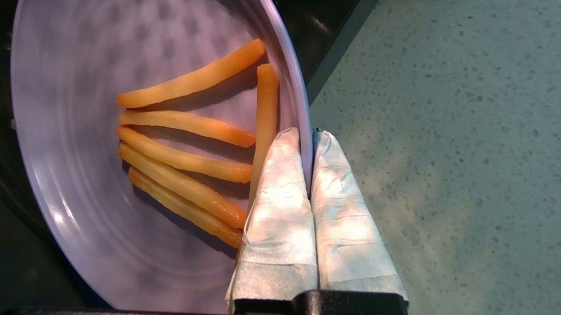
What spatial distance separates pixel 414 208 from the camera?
21.7 cm

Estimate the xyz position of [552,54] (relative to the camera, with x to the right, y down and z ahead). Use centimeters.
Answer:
(15.1, -5.7, 17.8)

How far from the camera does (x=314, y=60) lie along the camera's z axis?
6.68 inches

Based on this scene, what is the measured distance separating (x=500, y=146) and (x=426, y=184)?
48 millimetres

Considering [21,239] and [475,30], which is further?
[21,239]

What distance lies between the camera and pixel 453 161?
0.670ft

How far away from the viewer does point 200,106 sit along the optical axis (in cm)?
16.6

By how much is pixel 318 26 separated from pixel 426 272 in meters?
0.177

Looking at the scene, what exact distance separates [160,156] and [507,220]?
8.29 inches

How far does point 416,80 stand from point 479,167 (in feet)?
0.220

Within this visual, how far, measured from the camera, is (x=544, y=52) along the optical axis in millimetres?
179

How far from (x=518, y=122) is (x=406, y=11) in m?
0.095

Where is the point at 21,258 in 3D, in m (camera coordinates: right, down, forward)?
(-0.205, 0.080, 0.243)

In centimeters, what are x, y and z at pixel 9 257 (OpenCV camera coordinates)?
(-21.3, 7.9, 24.0)

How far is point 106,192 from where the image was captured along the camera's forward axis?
197mm

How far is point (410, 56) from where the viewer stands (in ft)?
0.672

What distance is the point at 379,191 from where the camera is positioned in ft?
0.735

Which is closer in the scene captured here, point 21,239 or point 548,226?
point 548,226

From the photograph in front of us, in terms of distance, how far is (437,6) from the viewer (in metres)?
0.195

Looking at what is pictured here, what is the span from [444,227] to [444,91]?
0.089 meters
